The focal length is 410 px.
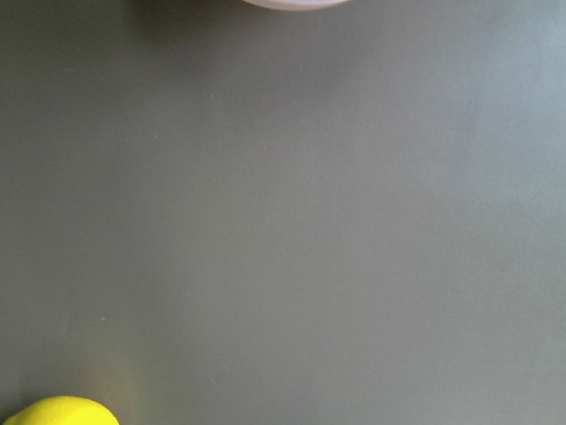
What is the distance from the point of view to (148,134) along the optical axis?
0.274m

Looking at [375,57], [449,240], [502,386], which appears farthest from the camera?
[502,386]

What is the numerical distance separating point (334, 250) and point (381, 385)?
0.119 metres

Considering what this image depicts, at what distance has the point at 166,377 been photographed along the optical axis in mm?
311

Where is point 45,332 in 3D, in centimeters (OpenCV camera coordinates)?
(-17.1, 8.6, 29.8)

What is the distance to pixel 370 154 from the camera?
0.290m

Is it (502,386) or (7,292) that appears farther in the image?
(502,386)

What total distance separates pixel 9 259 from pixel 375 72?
0.280 meters

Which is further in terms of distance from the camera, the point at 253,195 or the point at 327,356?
the point at 327,356

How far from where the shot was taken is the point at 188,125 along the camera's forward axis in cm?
27.5

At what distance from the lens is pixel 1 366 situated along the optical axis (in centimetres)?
29.9

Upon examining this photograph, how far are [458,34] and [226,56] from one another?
0.513 feet

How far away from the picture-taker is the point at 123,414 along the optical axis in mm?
314

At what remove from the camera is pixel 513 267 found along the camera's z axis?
0.318 meters

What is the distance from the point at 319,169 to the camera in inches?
11.40

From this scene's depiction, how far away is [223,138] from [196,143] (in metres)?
0.019

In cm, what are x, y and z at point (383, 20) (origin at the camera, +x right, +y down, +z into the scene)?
(6.6, -12.7, 27.3)

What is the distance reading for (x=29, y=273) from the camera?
0.287m

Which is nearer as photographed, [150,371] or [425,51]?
[425,51]

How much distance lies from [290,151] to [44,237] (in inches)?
7.00

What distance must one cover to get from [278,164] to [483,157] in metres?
0.148

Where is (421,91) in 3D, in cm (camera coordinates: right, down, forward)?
(9.5, -8.3, 28.4)

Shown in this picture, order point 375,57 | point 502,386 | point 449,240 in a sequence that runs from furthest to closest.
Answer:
point 502,386 > point 449,240 > point 375,57
